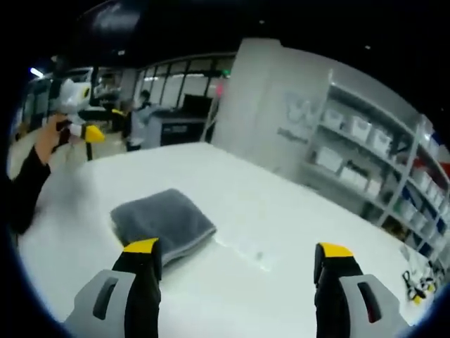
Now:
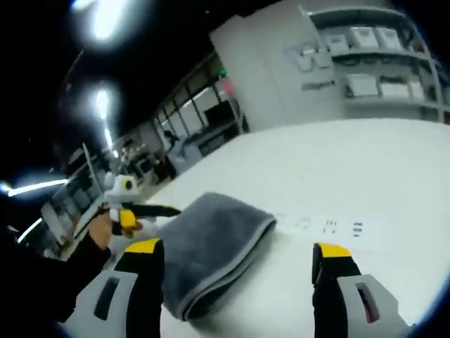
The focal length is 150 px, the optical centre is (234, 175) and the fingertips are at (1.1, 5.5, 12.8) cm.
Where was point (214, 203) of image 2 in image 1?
[182, 200]
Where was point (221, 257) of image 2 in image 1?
[181, 238]
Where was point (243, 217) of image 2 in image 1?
[199, 219]
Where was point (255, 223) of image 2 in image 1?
[205, 227]
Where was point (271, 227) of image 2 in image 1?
[213, 233]
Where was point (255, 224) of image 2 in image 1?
[205, 227]
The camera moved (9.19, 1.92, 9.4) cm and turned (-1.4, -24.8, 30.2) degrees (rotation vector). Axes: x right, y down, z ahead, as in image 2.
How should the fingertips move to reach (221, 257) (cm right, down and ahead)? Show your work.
In image 1: (181, 238)
Lens distortion: large, but it mostly cancels out here
With the camera's turn undone = (181, 238) rotated by (1.4, 24.8, -30.2) degrees = (282, 234)
Parallax in x = 282 - 221 = 61 px
Pixels from centre = 282 - 234 = 48 px
Depth = (focal length × move right - pixels from centre × move ahead) / parallax = (150 × 9.19 - 48 × 9.4) / 61 = (1378.5 - 451.2) / 61 = 927.3 / 61 = 15.2 cm
Right of the camera ≈ -1.5 cm
Down from the camera ≈ 9.3 cm
From the fingertips = (right, down, depth) - fingertips = (-1.5, 9.3, 15.2) - (1.1, 5.5, 12.8) = (-2.6, 3.8, 2.4) cm
Between the fingers? no
